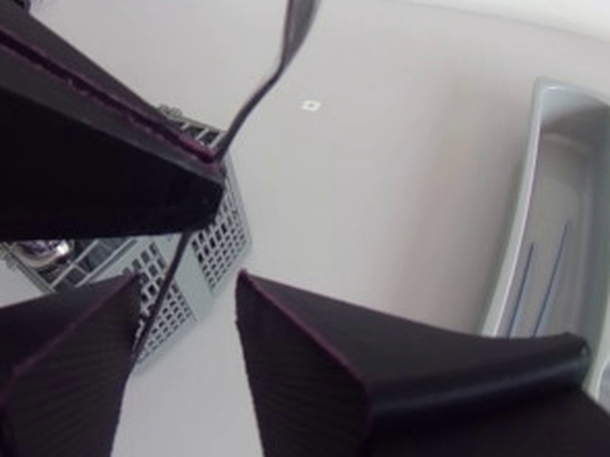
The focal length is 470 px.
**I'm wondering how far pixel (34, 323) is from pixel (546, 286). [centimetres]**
35.5 centimetres

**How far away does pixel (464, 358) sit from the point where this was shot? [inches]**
2.0 inches

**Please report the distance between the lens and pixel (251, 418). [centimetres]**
29.4 centimetres

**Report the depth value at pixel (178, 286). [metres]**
0.304 metres

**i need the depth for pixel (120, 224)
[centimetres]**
10.5 centimetres

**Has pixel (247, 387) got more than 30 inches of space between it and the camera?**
no

